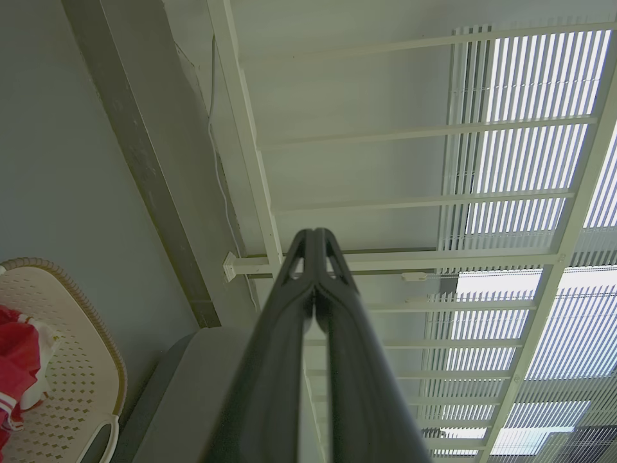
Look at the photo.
Tell me how far it is between point x=382, y=217 and point x=97, y=427. Answer in centimetres.
roughly 93.0 centimetres
200 centimetres — is point x=529, y=226 closer than that to the camera? Reply YES or NO.
YES
Which one is farther, camera-wise: point x=106, y=258 or point x=458, y=335?
point x=458, y=335
I'd like the distance from the camera to point x=97, y=427. Answer in centimetres.
roughly 42.6 centimetres
Tell me the distance from the viewpoint to point x=567, y=54. Answer in centimetres.
roughly 73.2 centimetres
distance point x=529, y=226 and point x=106, y=258
Answer in centimetres.
roughly 112.5 centimetres
